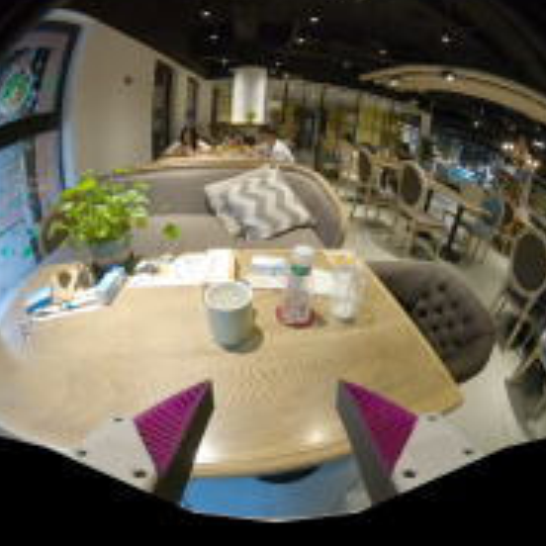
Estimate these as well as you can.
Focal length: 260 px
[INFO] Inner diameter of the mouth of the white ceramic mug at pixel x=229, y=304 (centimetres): 8 cm
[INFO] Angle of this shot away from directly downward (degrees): 56 degrees
